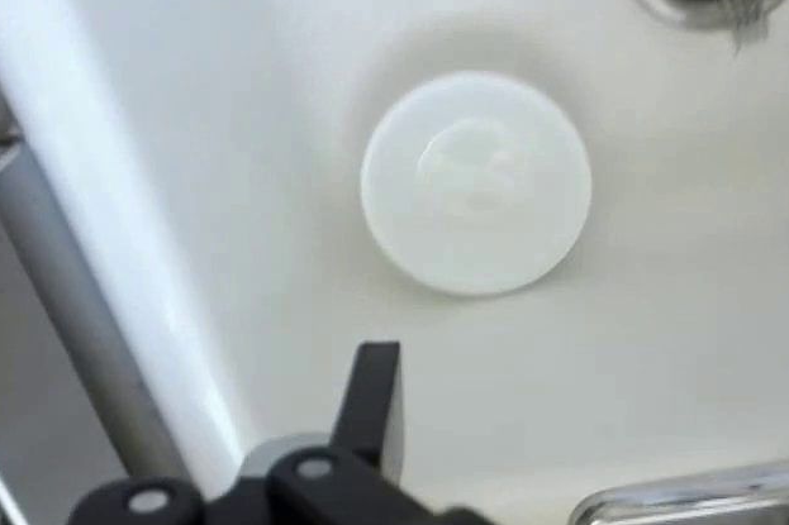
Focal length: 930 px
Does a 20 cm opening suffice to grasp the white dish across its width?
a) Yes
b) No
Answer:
a
